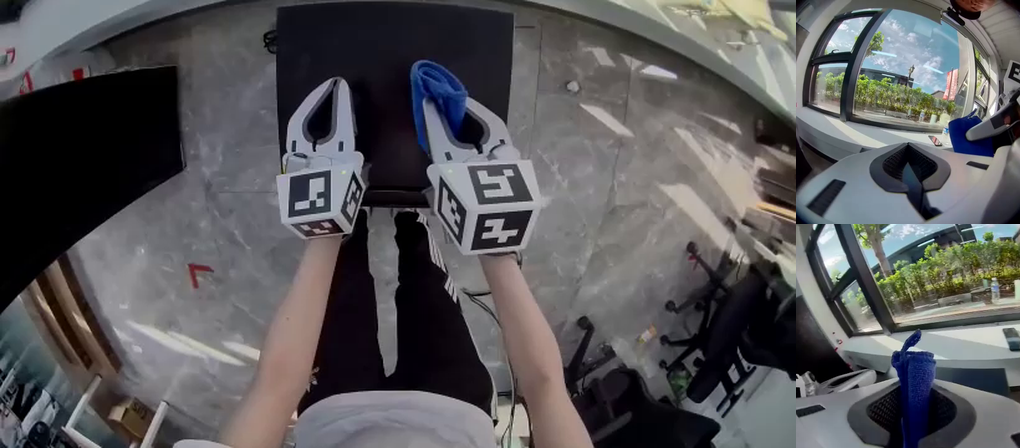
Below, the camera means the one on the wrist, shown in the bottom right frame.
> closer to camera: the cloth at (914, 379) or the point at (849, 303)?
The cloth at (914, 379)
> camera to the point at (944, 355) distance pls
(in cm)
48.1 cm
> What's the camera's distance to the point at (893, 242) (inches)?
21.1 in
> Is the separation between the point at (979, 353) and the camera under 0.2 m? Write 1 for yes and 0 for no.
0
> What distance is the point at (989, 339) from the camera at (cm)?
42.3 cm
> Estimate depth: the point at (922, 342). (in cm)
64.8 cm
